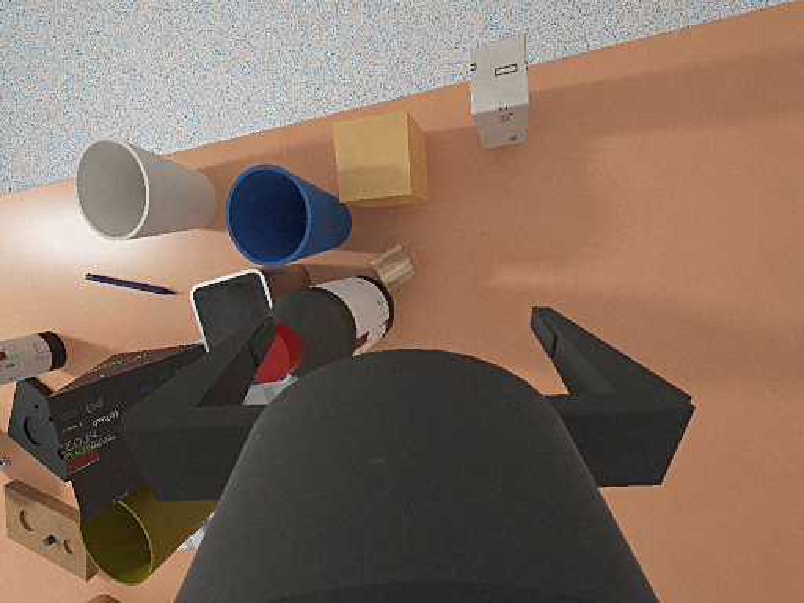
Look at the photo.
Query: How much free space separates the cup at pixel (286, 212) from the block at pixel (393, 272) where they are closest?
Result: 0.033m
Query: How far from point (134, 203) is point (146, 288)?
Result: 0.094m
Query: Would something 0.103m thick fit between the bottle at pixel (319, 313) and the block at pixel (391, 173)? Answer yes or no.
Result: No
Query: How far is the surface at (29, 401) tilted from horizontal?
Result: 0°
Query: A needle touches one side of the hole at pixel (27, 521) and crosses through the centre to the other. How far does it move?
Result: 0.032m
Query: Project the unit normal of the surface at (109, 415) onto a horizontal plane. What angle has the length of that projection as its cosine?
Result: 0°
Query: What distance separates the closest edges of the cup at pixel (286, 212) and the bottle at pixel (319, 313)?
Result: 0.019m
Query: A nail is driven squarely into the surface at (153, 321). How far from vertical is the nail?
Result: 0°
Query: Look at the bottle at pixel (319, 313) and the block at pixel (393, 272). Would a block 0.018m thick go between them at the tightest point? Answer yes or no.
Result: No
